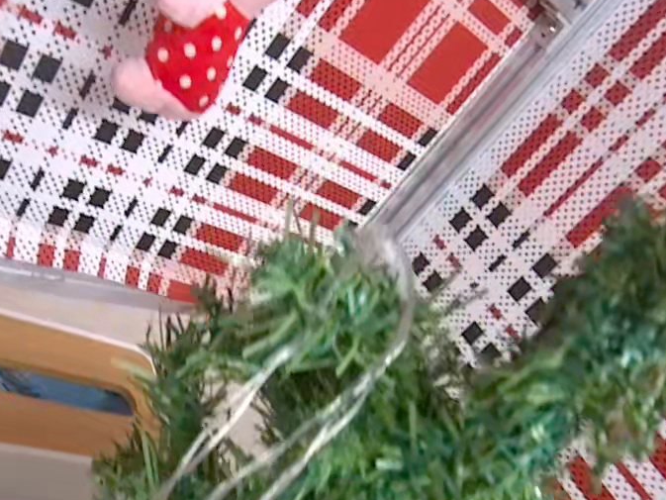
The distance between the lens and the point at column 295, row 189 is 31.8 in.
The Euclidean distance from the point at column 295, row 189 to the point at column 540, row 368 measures 24.7 in.
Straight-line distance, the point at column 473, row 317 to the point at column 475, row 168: 6.5 in.
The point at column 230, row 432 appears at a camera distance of 7.8 in.
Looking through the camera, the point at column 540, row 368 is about 7.8 in away.
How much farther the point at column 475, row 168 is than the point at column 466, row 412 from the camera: 26.2 in.
